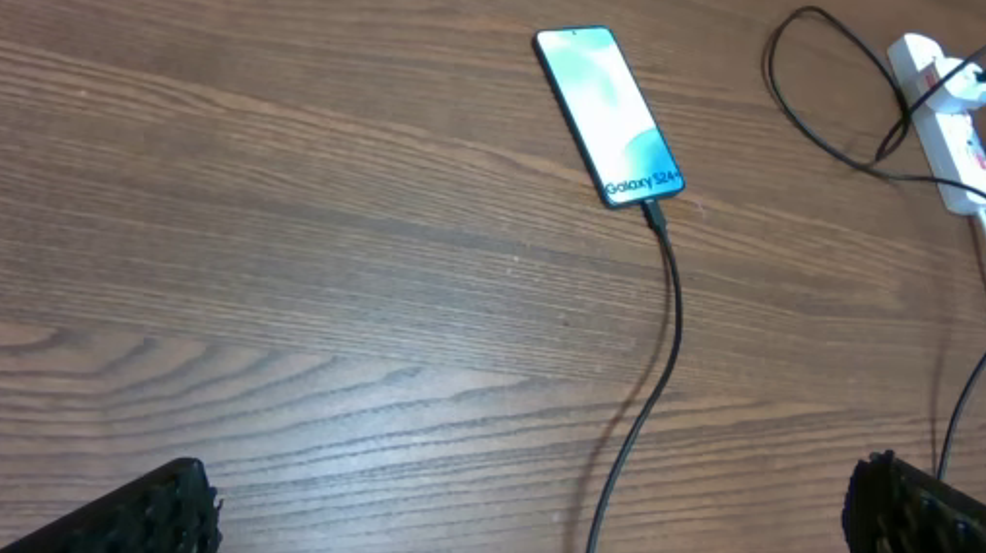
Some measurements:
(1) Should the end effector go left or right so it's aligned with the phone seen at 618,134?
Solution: Right
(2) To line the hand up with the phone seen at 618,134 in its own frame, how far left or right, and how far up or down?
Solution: Right: 77 mm and down: 47 mm
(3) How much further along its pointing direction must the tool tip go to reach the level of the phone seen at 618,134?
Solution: 411 mm
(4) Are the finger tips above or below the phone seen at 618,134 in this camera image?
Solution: Below
